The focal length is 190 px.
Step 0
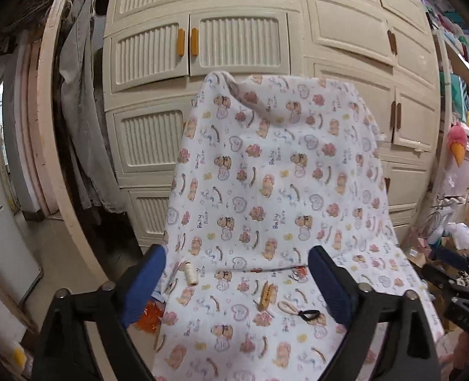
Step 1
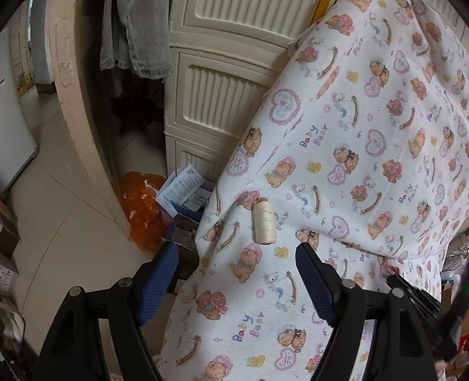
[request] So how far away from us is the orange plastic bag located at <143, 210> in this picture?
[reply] Approximately 52.9 cm.
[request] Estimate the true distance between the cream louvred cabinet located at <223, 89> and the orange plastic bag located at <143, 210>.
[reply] About 40.9 cm, straight-line.
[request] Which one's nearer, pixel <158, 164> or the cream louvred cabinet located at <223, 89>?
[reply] Going with the cream louvred cabinet located at <223, 89>.
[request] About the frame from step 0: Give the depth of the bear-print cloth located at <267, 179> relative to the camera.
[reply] Around 38.8 cm.
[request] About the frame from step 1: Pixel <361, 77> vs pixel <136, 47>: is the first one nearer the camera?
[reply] Yep.
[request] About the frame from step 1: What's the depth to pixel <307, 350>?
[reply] About 14.4 cm.
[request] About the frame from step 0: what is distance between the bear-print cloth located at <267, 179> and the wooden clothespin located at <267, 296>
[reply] About 23.2 cm.
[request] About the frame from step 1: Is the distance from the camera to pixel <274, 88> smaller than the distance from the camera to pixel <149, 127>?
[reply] Yep.
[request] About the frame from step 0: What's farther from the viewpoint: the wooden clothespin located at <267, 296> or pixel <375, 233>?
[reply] Pixel <375, 233>, it's more distant.
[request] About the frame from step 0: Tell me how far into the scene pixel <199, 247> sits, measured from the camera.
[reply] 41.7 cm.
